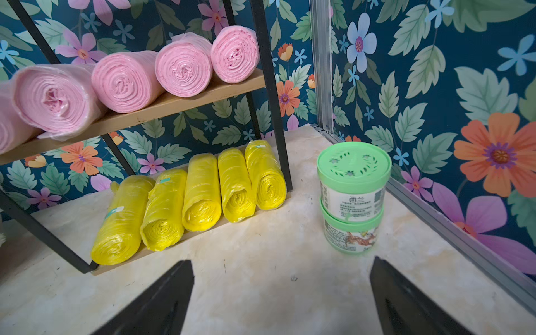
Gripper-view vertical move to the pink rolls: Up
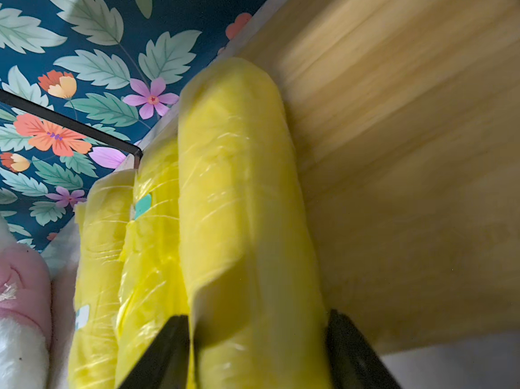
Gripper-view vertical move to the bottom board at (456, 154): Up
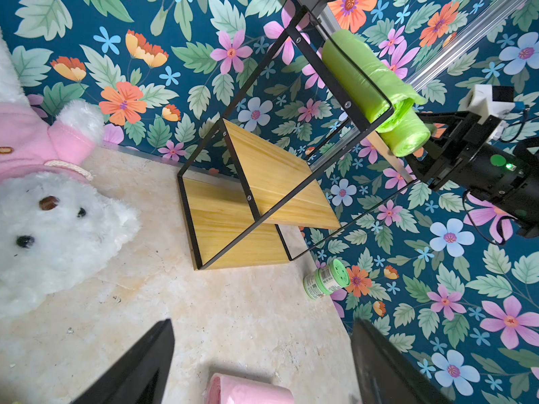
Gripper-view vertical move to the pink roll: Down
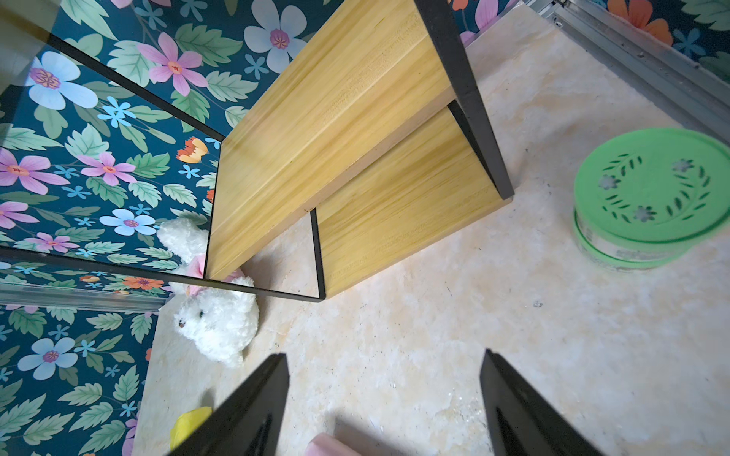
Gripper-view vertical move to the green-lidded jar at (647, 185): Up
